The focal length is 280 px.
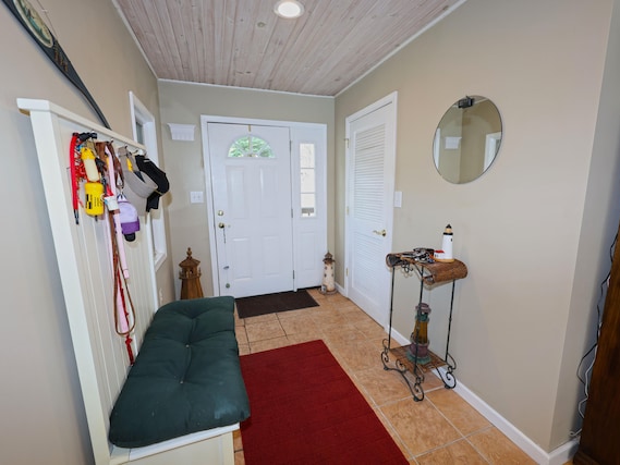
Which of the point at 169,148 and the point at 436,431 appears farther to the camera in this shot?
the point at 169,148

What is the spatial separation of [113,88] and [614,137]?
250 centimetres

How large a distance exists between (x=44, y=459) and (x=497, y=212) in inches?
81.9

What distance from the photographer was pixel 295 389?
194 centimetres

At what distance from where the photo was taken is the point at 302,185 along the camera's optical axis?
137 inches

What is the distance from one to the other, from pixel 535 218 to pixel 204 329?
183cm

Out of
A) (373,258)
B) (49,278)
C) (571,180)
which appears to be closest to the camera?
(49,278)

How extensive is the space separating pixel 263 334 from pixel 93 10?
2.50 meters

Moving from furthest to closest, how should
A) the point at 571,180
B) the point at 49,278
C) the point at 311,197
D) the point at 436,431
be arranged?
the point at 311,197
the point at 436,431
the point at 571,180
the point at 49,278

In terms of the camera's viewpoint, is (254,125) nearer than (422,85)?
No

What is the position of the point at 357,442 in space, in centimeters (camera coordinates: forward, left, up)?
(153, -27, -116)

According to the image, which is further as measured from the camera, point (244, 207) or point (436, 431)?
point (244, 207)

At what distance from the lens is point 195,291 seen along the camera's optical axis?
2.95m

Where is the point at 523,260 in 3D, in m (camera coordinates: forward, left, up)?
(1.42, -1.10, -0.15)

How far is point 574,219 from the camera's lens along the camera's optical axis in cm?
120

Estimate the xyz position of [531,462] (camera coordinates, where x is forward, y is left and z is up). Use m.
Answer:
(1.41, -1.13, -1.18)

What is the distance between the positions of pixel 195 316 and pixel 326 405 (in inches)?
40.0

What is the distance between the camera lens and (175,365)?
1.22m

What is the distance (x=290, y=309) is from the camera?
10.4 feet

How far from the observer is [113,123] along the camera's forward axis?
1580 mm

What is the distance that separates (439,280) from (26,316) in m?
1.78

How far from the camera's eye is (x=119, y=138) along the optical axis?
125cm

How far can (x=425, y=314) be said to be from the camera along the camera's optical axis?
1879 millimetres
